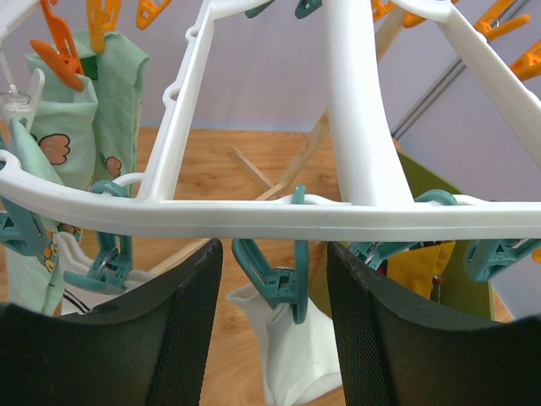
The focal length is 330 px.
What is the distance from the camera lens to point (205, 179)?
666mm

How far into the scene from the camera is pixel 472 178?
916 mm

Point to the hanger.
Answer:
(363, 119)

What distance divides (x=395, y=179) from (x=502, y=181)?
90.5cm

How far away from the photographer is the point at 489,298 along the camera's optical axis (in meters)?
0.545

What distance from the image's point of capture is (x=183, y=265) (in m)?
0.114

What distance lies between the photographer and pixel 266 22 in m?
0.599

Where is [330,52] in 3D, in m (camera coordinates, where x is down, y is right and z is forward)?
(-0.080, 0.029, 0.173)

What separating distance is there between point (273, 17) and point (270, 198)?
13.11 inches

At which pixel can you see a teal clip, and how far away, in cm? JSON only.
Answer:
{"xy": [279, 284], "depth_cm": 14.9}

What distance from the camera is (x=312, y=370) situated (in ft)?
0.544

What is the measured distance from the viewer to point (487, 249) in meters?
0.137

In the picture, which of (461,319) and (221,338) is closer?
(461,319)

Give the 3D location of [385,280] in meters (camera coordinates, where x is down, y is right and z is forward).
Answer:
(0.023, 0.033, 0.100)

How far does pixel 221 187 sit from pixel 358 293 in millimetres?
595

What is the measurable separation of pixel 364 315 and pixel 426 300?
0.016 m

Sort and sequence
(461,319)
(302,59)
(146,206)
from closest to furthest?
(461,319) → (146,206) → (302,59)

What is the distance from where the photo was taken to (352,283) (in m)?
0.102
